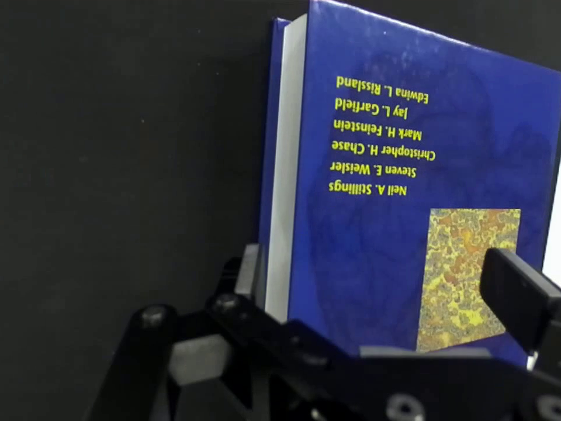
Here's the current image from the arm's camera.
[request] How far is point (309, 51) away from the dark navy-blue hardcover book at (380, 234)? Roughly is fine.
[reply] Approximately 0.08 metres.
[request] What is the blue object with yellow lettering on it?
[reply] It is a thick hardcover book.
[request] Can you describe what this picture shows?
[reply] A blue book with upside-down yellow names on its cover lies on a dark surface, with black gripper parts in the foreground.
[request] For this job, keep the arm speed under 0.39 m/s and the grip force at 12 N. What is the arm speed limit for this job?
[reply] The arm speed must stay under 0.39 m/s.
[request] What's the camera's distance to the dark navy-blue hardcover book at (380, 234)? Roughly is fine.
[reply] Looks like 0.18 metres.
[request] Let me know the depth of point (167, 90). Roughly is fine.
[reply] Looks like 0.17 metres.
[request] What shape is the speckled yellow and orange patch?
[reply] The patch is roughly rectangular.
